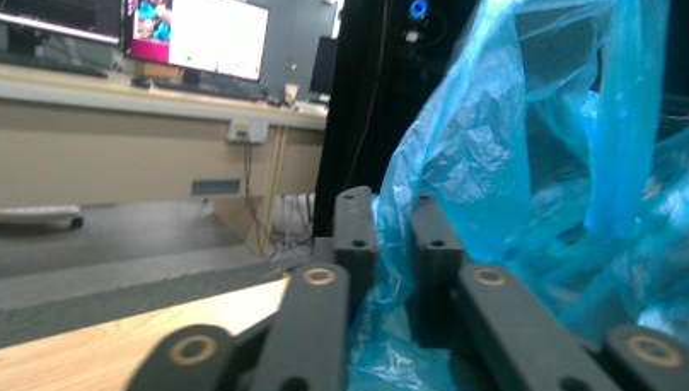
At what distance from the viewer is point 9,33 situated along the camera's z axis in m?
1.34

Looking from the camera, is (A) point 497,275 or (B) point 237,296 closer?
(A) point 497,275

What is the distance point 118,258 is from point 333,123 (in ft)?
3.46

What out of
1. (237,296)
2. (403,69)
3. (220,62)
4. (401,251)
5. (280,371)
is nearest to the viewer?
(280,371)

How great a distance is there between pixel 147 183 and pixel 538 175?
1462 millimetres

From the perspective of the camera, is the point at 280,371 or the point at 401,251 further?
the point at 401,251

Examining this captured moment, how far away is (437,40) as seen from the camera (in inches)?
54.55

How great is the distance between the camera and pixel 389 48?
1415 mm

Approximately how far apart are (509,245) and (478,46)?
0.08 meters

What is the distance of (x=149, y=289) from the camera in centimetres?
139.6

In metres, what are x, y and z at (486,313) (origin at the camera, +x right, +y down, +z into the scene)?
(0.023, 0.019, 0.061)

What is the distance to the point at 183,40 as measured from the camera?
1.56 m

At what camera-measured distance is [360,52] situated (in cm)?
139.0

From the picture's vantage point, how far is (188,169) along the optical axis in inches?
56.70

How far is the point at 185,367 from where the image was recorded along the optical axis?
0.05 m

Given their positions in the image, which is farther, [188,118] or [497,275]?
[188,118]

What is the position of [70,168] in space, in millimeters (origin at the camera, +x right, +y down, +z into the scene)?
(-897, -90, 1206)

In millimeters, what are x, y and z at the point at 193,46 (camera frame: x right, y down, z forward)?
(-651, -640, 1595)

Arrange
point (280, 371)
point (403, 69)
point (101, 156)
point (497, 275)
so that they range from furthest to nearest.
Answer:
point (403, 69) → point (101, 156) → point (497, 275) → point (280, 371)

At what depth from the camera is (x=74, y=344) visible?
15.32 inches

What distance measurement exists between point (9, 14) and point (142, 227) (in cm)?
96.3

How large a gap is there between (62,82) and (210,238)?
0.93 meters

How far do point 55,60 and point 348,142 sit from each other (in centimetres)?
116.5
